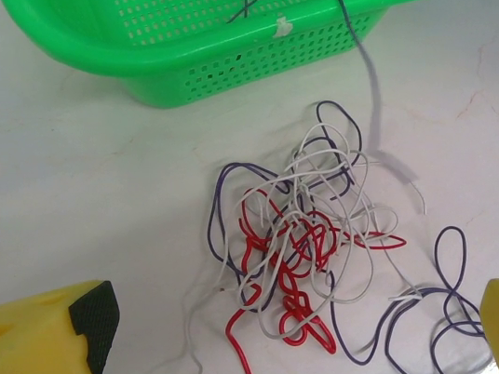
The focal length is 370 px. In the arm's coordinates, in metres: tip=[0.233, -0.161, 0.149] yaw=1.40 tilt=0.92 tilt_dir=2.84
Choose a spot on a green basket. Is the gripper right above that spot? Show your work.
Green basket: at (137, 11)
Spot straight below the gripper: (261, 322)
Error right in the image: about -0.105 m
Error up in the image: about 0.224 m
Image right, in the arm's axes = (cos(yaw), sin(yaw)) = (cos(1.40), sin(1.40)) = (0.170, 0.985)
Image up, in the arm's axes = (-sin(yaw), cos(yaw)) = (-0.985, 0.170)
Move = error right * image right + error up * image up = -0.105 * (0.170, 0.985) + 0.224 * (-0.985, 0.170) = (-0.238, -0.065) m
Goal = tip + move = (0.233, -0.161) + (-0.238, -0.065) = (-0.005, -0.226) m
Length of the move = sqrt((-0.238)^2 + (-0.065)^2) = 0.247 m
Lined up (within 0.02 m)? 0.247 >= 0.02, so no
